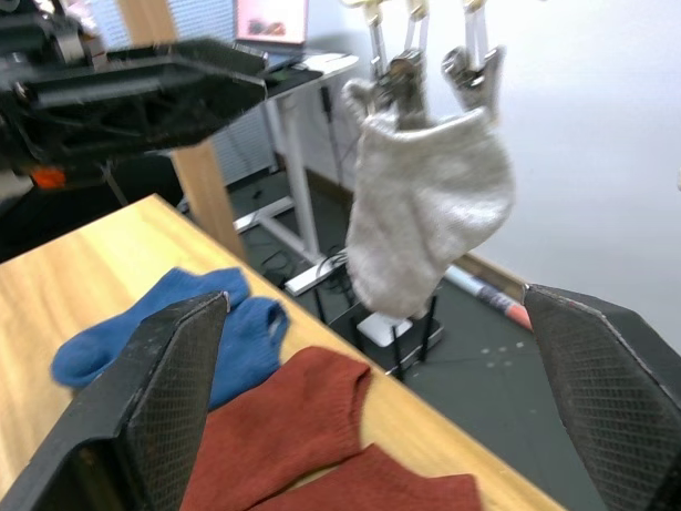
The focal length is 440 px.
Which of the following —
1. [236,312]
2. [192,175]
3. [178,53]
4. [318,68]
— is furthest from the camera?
[318,68]

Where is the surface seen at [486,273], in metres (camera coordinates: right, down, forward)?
(0.416, 0.051, 1.235)

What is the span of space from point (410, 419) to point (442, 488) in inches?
2.03

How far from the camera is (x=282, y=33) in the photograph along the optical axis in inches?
46.94

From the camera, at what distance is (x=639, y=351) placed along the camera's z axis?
6.7 cm

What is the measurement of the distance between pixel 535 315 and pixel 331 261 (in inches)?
49.11

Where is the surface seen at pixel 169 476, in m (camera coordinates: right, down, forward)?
(-0.028, 0.036, 0.070)

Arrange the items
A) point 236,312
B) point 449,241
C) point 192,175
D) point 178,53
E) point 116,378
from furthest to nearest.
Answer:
1. point 192,175
2. point 236,312
3. point 449,241
4. point 178,53
5. point 116,378

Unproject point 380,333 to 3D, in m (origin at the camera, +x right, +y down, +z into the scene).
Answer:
(0.098, 0.191, 1.073)

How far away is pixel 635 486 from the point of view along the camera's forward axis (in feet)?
0.218

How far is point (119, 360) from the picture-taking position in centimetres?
6.9

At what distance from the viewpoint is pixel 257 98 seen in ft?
0.499

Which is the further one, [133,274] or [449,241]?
[133,274]

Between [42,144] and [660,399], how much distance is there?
18.2 cm

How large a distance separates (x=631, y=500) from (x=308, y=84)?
3.479 ft

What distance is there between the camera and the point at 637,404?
66 mm

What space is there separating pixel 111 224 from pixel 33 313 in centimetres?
15.7

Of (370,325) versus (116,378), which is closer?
(116,378)

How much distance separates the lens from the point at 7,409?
34.5 cm

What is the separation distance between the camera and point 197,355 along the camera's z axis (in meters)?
0.084

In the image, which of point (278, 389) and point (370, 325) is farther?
point (370, 325)

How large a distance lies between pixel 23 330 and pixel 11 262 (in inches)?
5.85

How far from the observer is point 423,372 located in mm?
1048
